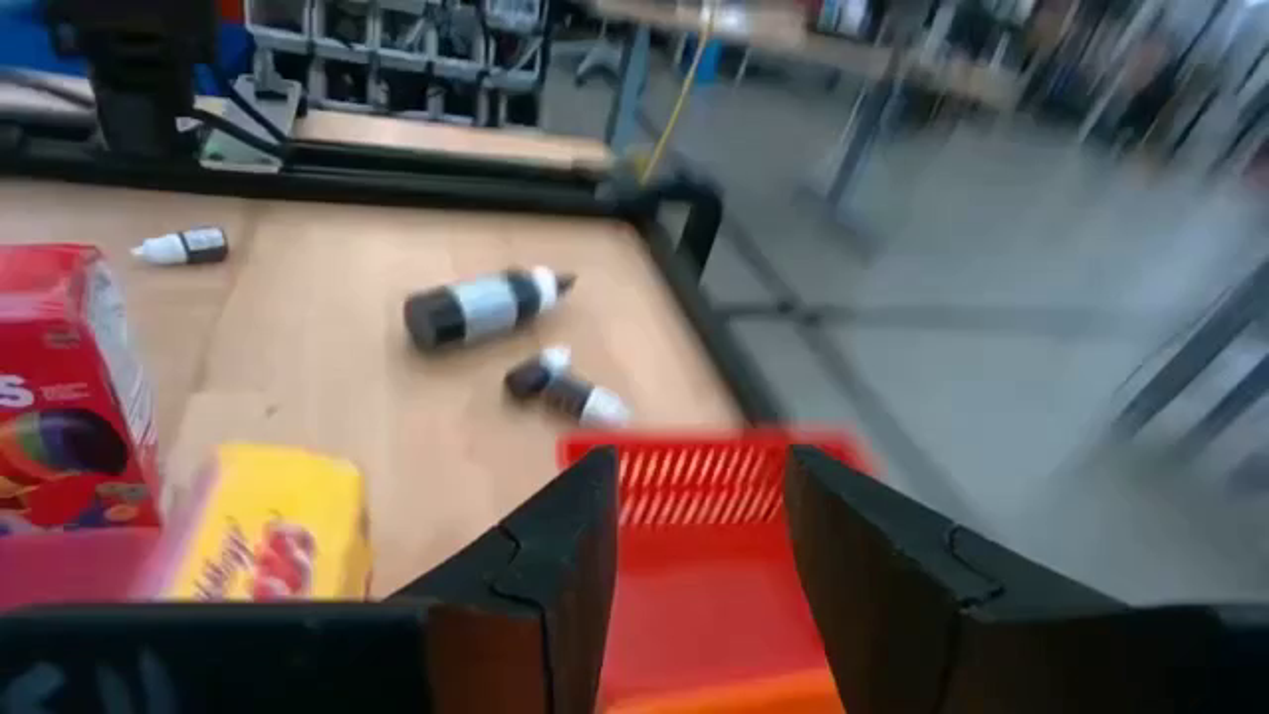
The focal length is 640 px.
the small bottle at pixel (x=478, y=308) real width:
3.4 centimeters
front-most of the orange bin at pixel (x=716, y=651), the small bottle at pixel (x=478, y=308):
the orange bin
